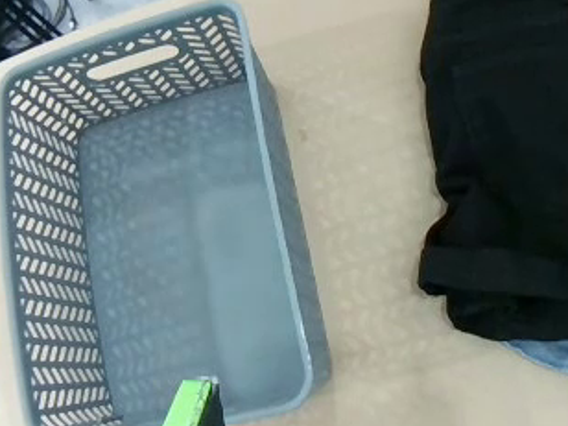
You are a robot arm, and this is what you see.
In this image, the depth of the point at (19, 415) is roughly 0.596 metres.
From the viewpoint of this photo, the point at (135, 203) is 0.604 metres away.
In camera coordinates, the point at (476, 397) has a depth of 0.501 metres.
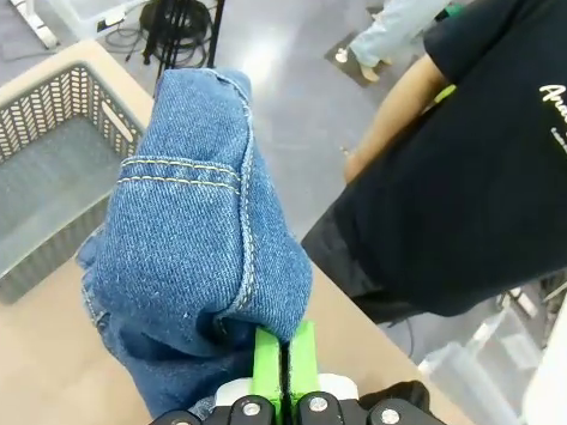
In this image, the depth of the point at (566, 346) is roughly 0.838 metres.
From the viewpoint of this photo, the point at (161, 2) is 1.498 metres away.
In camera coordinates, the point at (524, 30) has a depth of 0.442 metres.
